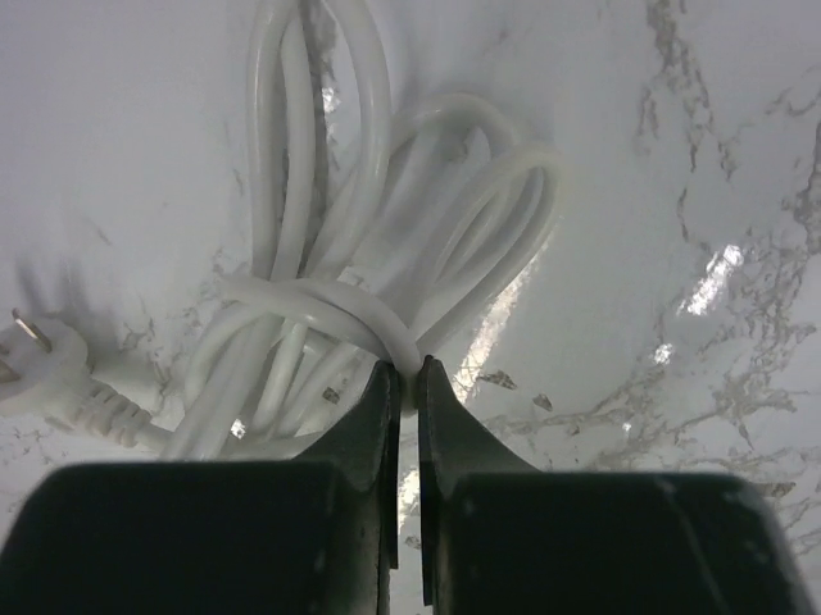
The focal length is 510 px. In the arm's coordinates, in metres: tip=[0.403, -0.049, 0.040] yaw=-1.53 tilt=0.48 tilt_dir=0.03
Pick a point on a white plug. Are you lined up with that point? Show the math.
White plug: at (36, 365)
Where the gripper would land: (412, 336)
Offset right in the picture: about -0.126 m
Offset up in the picture: about -0.007 m
Picture right, in the arm's axes = (cos(yaw), sin(yaw)) = (cos(-1.53), sin(-1.53)) = (0.041, -0.999)
Picture up, in the arm's axes = (-sin(yaw), cos(yaw)) = (0.999, 0.041)
Move = offset right * picture right + offset up * picture up = -0.126 * (0.041, -0.999) + (-0.007) * (0.999, 0.041) = (-0.012, 0.126) m
New position = tip + move = (0.403, -0.049) + (-0.012, 0.126) = (0.391, 0.077) m
Length of the move = sqrt((-0.012)^2 + 0.126^2) = 0.127 m
Lined up (within 0.02 m)? 0.127 >= 0.02, so no
